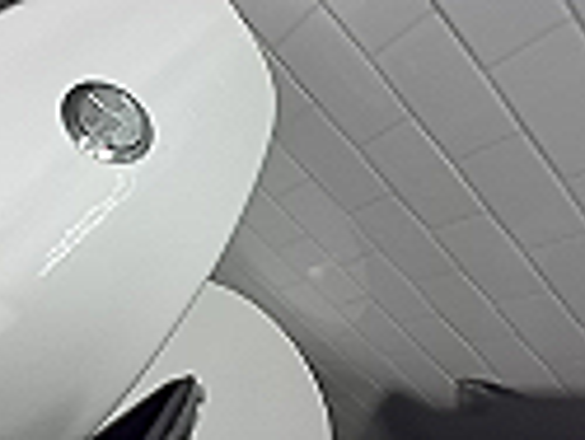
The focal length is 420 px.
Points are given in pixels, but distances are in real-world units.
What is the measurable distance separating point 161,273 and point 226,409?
1.473 feet

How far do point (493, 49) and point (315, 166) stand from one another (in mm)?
228

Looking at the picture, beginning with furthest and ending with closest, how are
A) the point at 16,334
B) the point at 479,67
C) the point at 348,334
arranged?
1. the point at 348,334
2. the point at 479,67
3. the point at 16,334

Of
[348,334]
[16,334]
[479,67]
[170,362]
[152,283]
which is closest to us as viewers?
[16,334]

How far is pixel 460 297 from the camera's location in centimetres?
61.9

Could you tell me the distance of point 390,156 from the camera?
0.51m

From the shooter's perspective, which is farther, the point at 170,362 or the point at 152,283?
the point at 170,362

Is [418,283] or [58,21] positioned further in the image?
[418,283]

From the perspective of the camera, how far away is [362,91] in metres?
0.47

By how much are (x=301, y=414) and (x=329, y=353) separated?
0.456 ft

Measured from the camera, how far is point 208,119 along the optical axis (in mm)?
320

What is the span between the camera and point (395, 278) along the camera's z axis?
63.6 cm

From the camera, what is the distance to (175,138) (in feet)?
0.95

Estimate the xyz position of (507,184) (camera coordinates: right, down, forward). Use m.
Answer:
(0.237, -0.039, 0.490)

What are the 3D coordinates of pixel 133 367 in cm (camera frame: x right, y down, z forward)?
(-8.7, 8.1, 21.9)

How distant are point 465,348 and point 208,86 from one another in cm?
58.0

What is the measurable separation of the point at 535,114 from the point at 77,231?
429mm

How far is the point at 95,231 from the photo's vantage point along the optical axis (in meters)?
0.23

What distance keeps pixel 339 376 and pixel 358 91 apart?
0.60 m

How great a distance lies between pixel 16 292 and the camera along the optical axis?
0.19 metres

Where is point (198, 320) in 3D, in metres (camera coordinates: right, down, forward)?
(-0.146, 0.157, 0.640)

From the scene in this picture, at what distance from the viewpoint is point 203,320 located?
2.128ft

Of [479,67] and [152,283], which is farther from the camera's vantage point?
[479,67]
